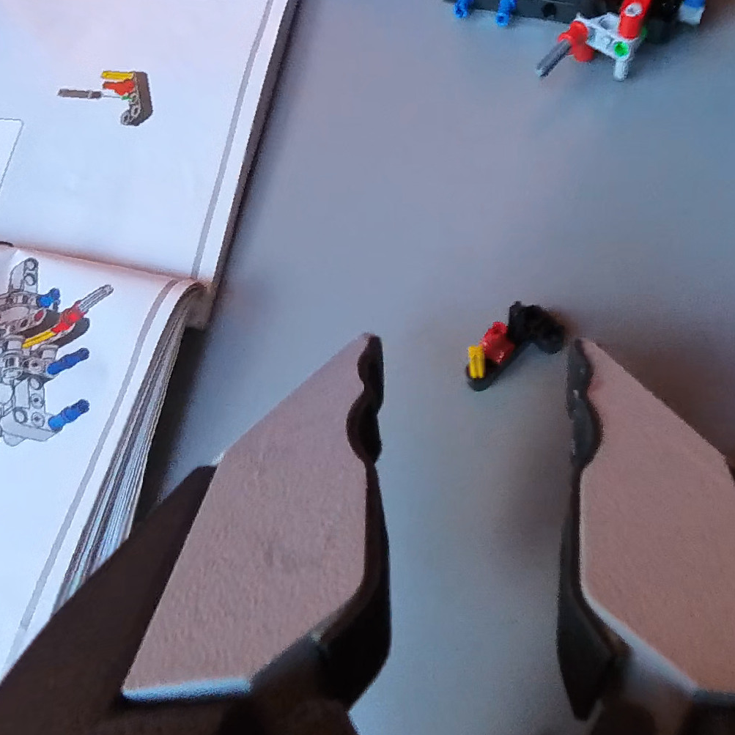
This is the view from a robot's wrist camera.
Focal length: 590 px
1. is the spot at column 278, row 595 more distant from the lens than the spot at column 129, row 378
No.
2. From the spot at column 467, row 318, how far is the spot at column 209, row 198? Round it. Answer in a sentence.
The Euclidean distance from the spot at column 467, row 318 to the spot at column 209, row 198 measures 10 centimeters.
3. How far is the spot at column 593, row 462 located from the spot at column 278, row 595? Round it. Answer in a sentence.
In the real scene, the spot at column 593, row 462 and the spot at column 278, row 595 are separated by 5 centimeters, point to point.
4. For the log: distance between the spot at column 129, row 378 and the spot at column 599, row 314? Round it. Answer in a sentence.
The straight-line distance between the spot at column 129, row 378 and the spot at column 599, row 314 is 14 centimeters.
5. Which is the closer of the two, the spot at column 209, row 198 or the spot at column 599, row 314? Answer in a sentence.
Comparing how far the spot at column 209, row 198 and the spot at column 599, row 314 are from the camera, the nearer is the spot at column 599, row 314.
